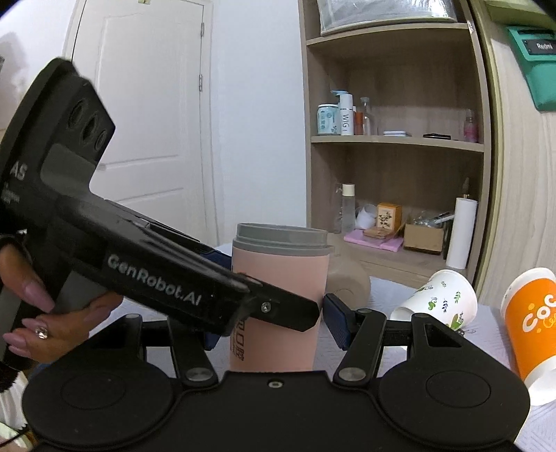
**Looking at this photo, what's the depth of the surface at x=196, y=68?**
That's 122.2 cm.

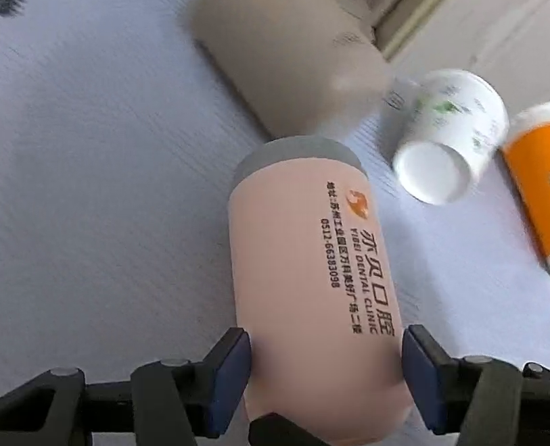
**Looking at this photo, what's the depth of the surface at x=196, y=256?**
That's 22.4 cm.

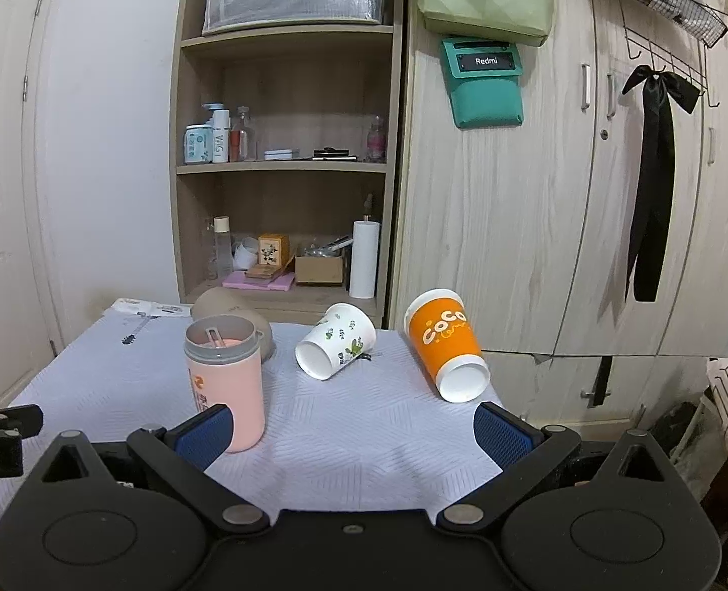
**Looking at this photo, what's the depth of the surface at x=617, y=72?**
That's 54.2 cm.

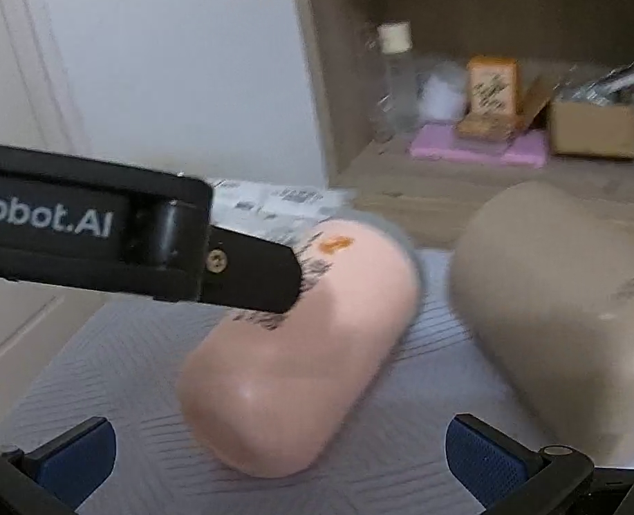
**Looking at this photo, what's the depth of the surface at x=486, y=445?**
That's 10.9 cm.

